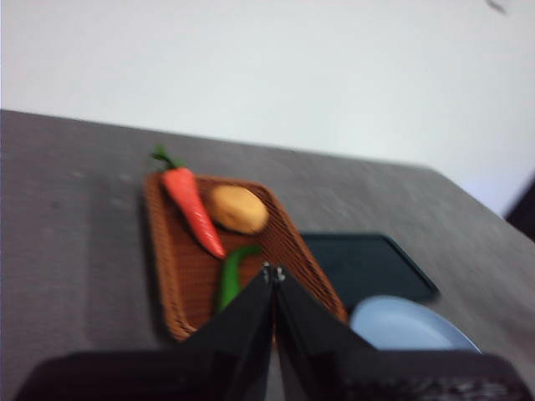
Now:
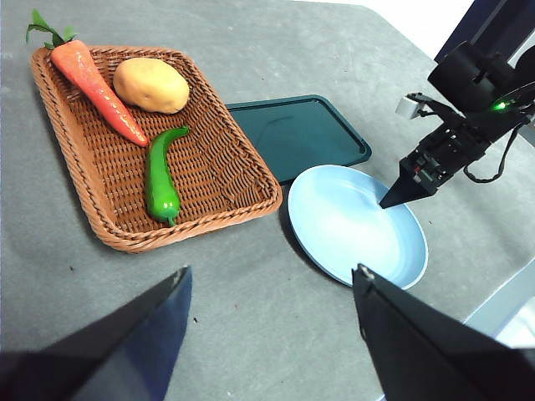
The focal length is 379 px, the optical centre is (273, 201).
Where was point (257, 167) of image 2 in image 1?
[323, 288]
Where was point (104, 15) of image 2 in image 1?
[205, 156]
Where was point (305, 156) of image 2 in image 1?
[371, 290]
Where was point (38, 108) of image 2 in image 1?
[139, 218]
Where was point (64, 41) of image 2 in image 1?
[175, 167]
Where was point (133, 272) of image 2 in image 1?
hidden
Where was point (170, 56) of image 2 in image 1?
[255, 188]
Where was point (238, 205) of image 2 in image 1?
hidden
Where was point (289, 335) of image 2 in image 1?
out of view
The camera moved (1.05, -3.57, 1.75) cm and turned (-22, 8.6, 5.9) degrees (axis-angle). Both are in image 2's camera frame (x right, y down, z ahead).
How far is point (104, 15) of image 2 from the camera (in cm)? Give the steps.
In image 1: (205, 156)
Lens distortion: small
Corrected for the turn = (205, 156) rotated by (22, -8.6, -5.9) degrees = (117, -1)
Parallax in y = -1 - 15 = -16 px
Pixels from centre = -1 - 201 = -202 px
Depth = (focal length * move down - pixels from centre * move ahead) / parallax = (379 * (-3.57) - (-202) * 1.75) / (-16) = (-1353.03 - (-353.5)) / (-16) = -999.53 / (-16) = 62.5 cm
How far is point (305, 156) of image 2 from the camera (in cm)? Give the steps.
In image 1: (371, 290)
Lens distortion: small
Corrected for the turn = (371, 290) rotated by (22, -8.6, -5.9) degrees = (312, 135)
Parallax in y = 135 - 156 = -21 px
Pixels from centre = 135 - 201 = -66 px
Depth = (focal length * move down - pixels from centre * move ahead) / parallax = (379 * (-3.57) - (-66) * 1.75) / (-21) = (-1353.03 - (-115.5)) / (-21) = -1237.53 / (-21) = 58.9 cm
